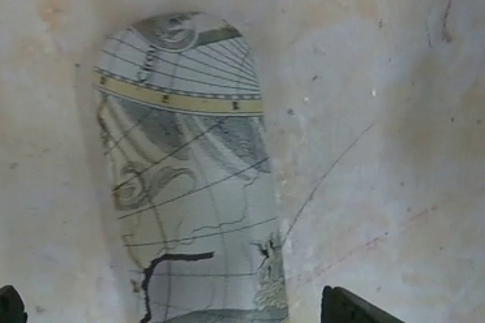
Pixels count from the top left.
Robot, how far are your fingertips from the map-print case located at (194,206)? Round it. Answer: 0.04 m
